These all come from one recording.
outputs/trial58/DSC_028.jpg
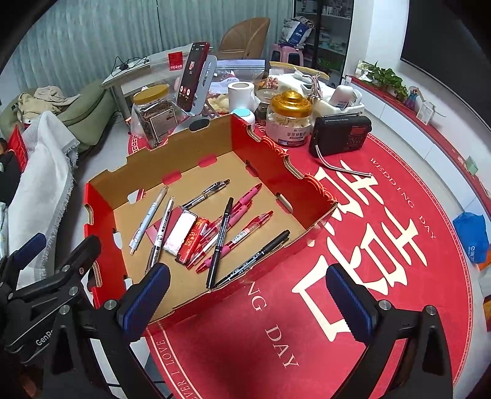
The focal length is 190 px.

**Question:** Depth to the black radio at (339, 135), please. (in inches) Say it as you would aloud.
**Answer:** Thirteen inches

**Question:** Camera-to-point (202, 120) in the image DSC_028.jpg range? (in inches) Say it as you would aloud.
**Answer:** Seventeen inches

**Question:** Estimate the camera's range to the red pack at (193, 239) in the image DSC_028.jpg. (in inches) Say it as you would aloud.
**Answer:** Ten inches

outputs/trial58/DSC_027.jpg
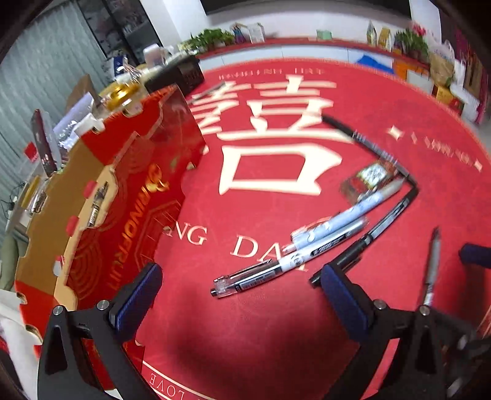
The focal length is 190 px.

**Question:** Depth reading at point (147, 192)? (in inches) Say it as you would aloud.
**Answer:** Five inches

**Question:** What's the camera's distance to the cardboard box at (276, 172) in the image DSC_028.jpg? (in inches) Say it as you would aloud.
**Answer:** Eleven inches

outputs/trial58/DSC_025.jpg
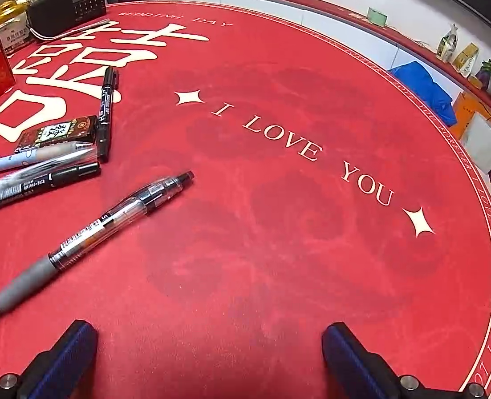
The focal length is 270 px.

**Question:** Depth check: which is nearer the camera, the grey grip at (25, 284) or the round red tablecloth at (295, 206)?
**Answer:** The grey grip

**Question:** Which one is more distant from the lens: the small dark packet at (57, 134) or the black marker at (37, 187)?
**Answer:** The small dark packet

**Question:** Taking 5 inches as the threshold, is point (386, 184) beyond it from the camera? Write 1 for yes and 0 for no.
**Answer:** 1

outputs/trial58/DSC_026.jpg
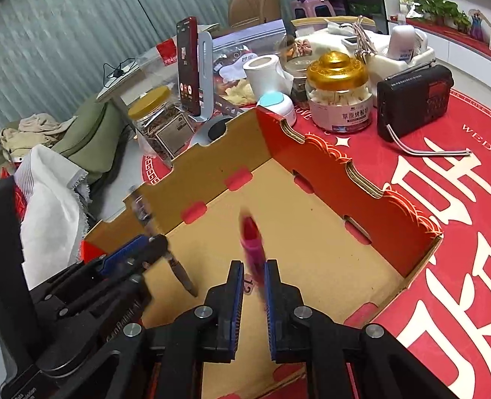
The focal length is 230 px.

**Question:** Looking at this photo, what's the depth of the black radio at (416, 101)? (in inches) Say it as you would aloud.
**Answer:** Nine inches

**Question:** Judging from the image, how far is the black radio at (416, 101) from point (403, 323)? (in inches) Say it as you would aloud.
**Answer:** Eleven inches

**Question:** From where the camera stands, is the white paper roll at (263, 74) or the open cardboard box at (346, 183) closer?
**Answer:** The open cardboard box

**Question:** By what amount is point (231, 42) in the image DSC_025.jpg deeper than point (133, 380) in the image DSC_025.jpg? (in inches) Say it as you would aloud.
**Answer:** Eight inches

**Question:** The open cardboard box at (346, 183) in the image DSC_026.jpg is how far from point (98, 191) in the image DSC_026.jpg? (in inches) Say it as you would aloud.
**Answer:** Sixty-five inches

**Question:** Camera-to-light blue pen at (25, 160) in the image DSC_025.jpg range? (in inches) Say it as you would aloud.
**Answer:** Six inches

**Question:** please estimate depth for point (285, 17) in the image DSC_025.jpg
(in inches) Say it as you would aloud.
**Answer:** Fifty-four inches

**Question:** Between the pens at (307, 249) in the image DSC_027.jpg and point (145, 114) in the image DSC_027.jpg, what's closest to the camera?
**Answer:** The pens at (307, 249) in the image DSC_027.jpg

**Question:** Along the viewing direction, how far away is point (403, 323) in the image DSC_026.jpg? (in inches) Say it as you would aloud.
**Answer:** Six inches

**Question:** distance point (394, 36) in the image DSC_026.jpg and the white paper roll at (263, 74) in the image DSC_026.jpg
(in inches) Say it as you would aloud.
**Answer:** Eight inches

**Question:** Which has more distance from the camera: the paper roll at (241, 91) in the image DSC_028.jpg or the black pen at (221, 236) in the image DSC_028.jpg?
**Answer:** The paper roll

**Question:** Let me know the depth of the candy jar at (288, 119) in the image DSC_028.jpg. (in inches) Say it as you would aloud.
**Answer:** Thirteen inches

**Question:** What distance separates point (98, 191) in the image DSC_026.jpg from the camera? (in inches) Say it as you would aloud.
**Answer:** Fifty-five inches

